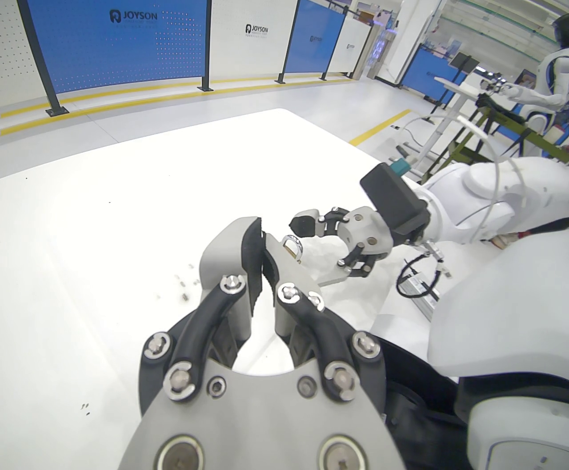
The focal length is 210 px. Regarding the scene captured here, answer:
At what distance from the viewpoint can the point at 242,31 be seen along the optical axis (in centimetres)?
228.8

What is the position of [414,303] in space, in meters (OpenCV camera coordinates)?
(0.749, 0.341, 1.073)

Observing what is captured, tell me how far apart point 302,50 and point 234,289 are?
14.180 ft

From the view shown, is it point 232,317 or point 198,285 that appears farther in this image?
point 198,285

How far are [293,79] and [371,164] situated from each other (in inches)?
143.82

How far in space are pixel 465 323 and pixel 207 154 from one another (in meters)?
0.534

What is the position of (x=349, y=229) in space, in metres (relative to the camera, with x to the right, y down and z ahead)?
(0.111, -0.012, 0.296)

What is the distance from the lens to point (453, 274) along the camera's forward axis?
4.317 ft

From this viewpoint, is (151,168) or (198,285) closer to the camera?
(198,285)

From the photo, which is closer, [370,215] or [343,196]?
[370,215]

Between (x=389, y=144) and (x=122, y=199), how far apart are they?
9.790ft

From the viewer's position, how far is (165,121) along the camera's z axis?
1689 millimetres

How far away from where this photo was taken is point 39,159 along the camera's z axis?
44.98 inches

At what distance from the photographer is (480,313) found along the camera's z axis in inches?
8.78

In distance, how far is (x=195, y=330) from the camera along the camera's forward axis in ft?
0.249

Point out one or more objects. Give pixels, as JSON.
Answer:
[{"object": "padlock", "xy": [294, 246]}]

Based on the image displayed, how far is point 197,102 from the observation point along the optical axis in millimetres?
2044

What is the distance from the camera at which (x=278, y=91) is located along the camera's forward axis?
9.184 feet
